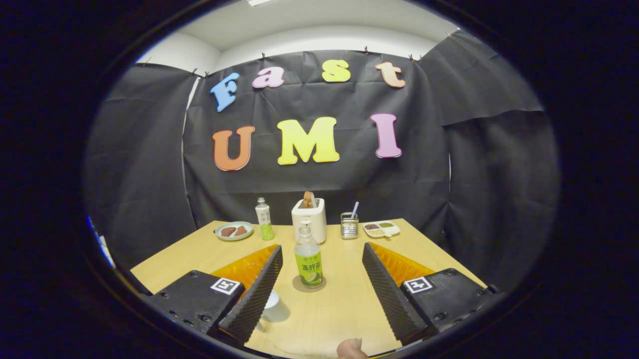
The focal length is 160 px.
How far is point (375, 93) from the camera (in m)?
0.78
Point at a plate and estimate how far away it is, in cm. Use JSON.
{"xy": [234, 231], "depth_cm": 62.8}
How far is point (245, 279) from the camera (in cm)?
7.7
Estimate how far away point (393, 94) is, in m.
0.78
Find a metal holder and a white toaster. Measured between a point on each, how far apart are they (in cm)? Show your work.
Metal holder: pixel (349, 224), depth ≈ 61.1 cm
White toaster: pixel (309, 217), depth ≈ 56.5 cm
Difference in the image plane ≈ 15.8 cm
Depth difference = 61.1 − 56.5 = 4.6 cm
Total distance = √(difference in the image plane² + depth difference²) = √(15.8² + 4.6²) = 16.5 cm
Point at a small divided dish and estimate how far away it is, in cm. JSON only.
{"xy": [381, 229], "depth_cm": 64.2}
